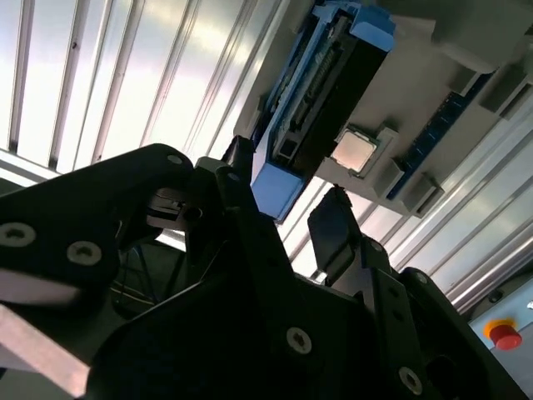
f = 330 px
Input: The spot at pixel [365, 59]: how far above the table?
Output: 15.7 cm
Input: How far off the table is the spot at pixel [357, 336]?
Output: 24.8 cm
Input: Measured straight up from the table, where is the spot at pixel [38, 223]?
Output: 25.0 cm
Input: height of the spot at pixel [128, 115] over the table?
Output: 0.0 cm
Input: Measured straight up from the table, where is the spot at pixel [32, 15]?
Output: 0.0 cm
